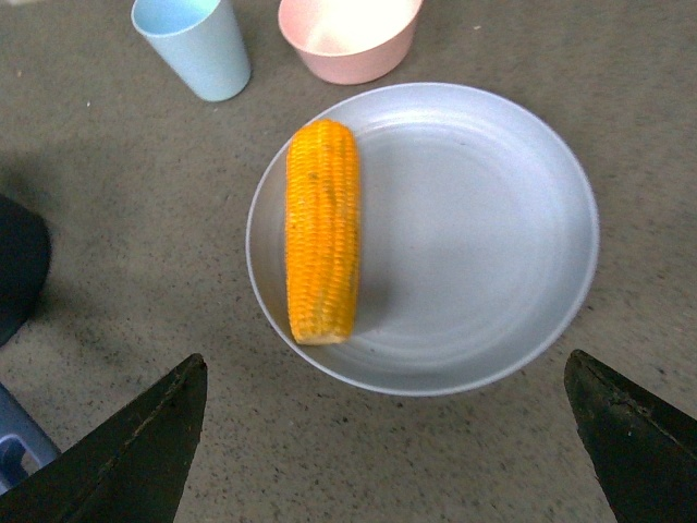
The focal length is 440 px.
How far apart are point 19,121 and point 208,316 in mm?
318

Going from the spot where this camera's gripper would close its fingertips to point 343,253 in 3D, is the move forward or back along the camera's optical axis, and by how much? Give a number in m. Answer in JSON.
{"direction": "forward", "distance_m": 0.165}

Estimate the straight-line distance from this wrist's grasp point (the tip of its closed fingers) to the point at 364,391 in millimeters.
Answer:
181

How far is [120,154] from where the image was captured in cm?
39.0

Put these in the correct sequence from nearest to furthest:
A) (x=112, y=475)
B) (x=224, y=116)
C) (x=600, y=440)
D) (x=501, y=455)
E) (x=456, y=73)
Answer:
(x=112, y=475), (x=600, y=440), (x=501, y=455), (x=456, y=73), (x=224, y=116)

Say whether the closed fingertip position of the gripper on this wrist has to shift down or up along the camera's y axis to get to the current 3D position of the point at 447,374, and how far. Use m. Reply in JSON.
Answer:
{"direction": "down", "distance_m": 0.041}

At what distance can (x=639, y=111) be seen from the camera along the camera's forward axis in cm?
31.5

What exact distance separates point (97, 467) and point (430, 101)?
0.315m

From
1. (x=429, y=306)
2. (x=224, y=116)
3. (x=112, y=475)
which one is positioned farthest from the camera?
(x=224, y=116)

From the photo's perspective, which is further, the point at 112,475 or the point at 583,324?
the point at 583,324

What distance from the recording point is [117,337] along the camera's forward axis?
31.8 cm

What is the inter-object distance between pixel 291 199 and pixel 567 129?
0.211m

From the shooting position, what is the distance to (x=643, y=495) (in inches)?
3.06

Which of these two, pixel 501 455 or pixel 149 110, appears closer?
pixel 501 455

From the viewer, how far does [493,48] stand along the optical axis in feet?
1.184

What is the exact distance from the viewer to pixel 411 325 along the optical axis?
279 mm

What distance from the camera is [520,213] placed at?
0.959 feet

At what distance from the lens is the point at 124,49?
1.469ft

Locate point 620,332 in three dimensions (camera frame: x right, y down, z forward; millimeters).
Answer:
(164, 40, 259)

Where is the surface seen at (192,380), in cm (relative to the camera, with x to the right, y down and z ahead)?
(-3.3, 2.4, 9.0)

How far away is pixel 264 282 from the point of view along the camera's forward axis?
0.286 m

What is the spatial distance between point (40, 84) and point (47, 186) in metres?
0.140

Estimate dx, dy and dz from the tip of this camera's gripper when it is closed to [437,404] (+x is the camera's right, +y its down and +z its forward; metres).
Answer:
(0.046, 0.061, 0.162)

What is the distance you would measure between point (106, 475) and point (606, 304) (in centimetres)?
28.2

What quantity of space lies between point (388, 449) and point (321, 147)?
7.67 inches

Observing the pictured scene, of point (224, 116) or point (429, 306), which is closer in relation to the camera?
point (429, 306)

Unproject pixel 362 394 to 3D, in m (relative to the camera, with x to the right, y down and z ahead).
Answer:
(0.008, 0.081, 0.271)
